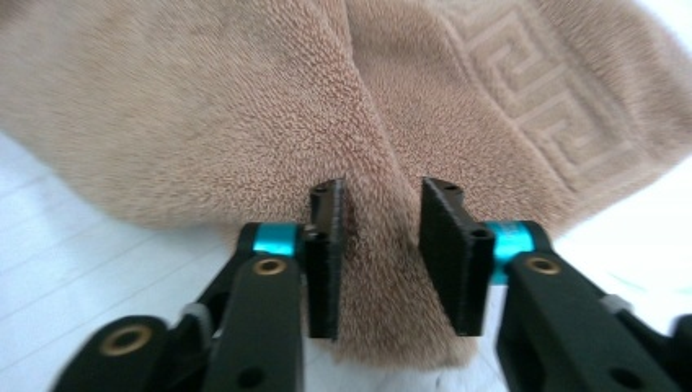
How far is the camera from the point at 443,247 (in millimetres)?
88

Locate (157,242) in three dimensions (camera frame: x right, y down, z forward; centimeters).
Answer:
(-7.6, 1.9, 14.4)

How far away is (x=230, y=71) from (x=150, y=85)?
0.04 metres

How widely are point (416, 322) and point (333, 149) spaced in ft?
0.20

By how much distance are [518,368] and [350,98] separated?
0.305ft

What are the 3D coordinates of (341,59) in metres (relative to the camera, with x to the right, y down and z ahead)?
(-0.001, -0.049, 0.128)

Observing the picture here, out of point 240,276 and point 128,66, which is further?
point 128,66

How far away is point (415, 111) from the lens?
16.5 cm

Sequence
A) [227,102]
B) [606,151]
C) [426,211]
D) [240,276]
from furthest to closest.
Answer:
[606,151], [227,102], [426,211], [240,276]

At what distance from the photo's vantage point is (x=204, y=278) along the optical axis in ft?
0.45

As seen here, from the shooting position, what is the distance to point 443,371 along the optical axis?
99 millimetres

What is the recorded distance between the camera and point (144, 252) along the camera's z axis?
144 mm

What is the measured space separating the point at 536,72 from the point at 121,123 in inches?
7.71

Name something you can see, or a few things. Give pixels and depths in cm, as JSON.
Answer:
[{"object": "towel", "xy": [204, 98], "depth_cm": 14.2}]

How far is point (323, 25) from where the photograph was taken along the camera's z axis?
0.431ft

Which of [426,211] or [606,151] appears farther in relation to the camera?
[606,151]

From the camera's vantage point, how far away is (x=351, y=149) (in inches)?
4.68

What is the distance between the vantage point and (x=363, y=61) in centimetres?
17.4
